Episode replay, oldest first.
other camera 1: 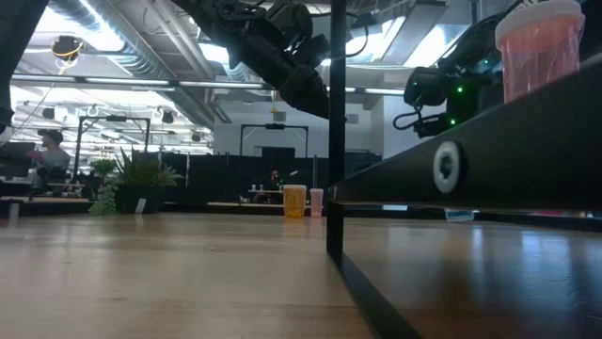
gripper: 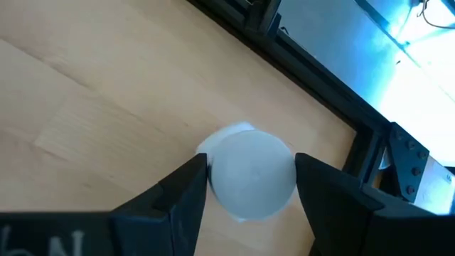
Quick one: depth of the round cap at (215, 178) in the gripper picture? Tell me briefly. It's roughly 9.6 cm from the lens.
